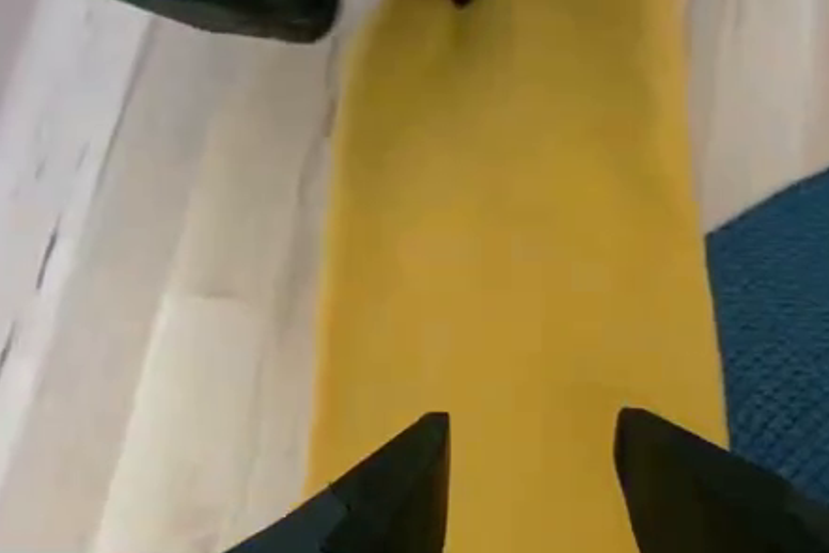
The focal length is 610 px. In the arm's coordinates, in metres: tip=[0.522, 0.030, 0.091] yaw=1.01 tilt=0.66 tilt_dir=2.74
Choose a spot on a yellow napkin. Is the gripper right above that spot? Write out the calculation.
Yellow napkin: at (516, 318)
Going straight down, the gripper lands at: (552, 473)
Offset right in the picture: about -0.011 m
Offset up in the picture: about 0.049 m
Picture right, in the arm's axes = (cos(yaw), sin(yaw)) = (cos(1.01), sin(1.01)) = (0.532, 0.847)
Picture up, in the arm's axes = (-sin(yaw), cos(yaw)) = (-0.847, 0.532)
Move = offset right * picture right + offset up * picture up = -0.011 * (0.532, 0.847) + 0.049 * (-0.847, 0.532) = (-0.047, 0.017) m
New position = tip + move = (0.522, 0.030) + (-0.047, 0.017) = (0.475, 0.047) m
Length of the move = sqrt((-0.047)^2 + 0.017^2) = 0.050 m
Lined up (within 0.02 m)? 0.050 >= 0.02, so no
